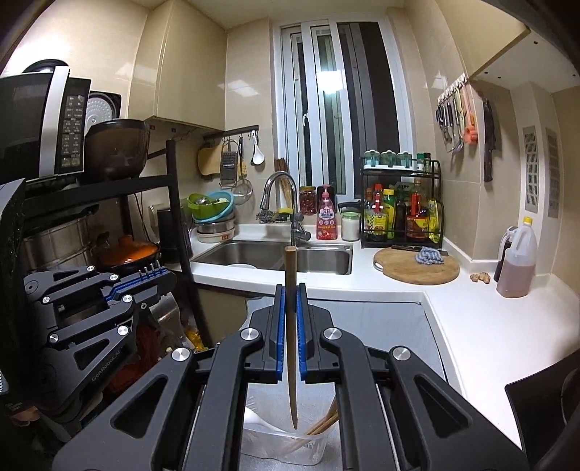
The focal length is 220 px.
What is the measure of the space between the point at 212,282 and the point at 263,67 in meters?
1.233

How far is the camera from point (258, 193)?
125.4cm

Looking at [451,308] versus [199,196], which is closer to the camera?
[451,308]

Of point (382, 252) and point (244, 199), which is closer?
point (382, 252)

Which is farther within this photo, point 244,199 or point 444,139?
point 244,199

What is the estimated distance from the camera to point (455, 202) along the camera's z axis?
0.730 m

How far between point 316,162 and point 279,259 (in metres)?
0.622

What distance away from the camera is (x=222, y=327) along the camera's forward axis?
845mm

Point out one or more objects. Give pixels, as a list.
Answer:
- clear cup (282, 446)

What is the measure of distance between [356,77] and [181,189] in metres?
1.225

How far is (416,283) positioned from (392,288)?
9.2 centimetres

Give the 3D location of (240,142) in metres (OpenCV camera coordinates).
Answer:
(-0.288, -0.558, 1.206)

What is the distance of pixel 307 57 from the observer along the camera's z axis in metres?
1.052

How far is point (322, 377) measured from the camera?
66 millimetres

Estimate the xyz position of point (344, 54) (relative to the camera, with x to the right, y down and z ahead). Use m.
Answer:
(0.330, -1.105, 0.975)

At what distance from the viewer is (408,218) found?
3.043 ft

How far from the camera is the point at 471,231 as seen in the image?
60.5cm

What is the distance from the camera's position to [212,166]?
1.271m
